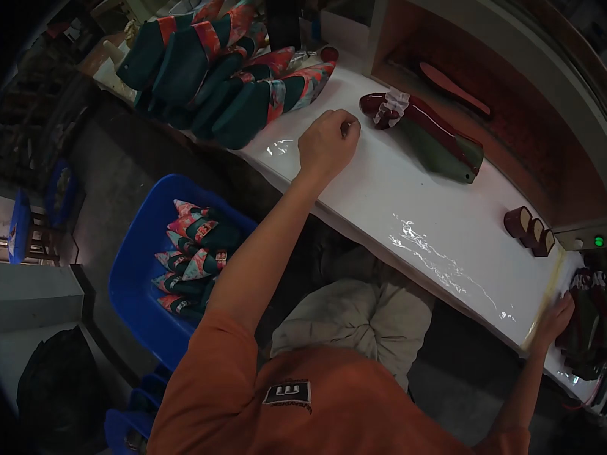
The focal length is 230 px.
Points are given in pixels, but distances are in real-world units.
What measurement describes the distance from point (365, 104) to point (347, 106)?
0.190ft

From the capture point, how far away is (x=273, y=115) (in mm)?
370

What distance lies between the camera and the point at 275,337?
508 millimetres

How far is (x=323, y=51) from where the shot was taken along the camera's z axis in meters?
0.401

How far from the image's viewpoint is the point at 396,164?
37.2 cm

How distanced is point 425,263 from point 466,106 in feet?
1.158

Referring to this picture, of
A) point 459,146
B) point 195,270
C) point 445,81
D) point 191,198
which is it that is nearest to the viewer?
point 459,146

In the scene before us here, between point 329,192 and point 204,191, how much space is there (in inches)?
21.62

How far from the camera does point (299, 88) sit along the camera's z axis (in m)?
0.362

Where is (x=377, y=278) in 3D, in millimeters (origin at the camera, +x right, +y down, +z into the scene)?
(170, 119, 516)

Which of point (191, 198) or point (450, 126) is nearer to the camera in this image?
point (450, 126)

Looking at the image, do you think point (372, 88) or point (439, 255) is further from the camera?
point (372, 88)

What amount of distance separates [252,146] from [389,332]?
0.459m

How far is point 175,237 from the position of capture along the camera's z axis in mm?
803

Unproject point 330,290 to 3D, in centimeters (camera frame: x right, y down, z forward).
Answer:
(6.7, 16.0, 58.0)

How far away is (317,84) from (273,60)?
0.364 feet

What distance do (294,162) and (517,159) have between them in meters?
0.485

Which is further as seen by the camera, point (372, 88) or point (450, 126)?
point (372, 88)

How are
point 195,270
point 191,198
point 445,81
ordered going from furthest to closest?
point 191,198 > point 195,270 > point 445,81

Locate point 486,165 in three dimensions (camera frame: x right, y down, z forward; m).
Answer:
(0.365, -0.131, 0.354)

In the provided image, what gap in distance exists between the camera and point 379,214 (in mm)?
364

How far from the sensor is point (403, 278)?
43.5 cm

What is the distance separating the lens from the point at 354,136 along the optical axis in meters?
0.339
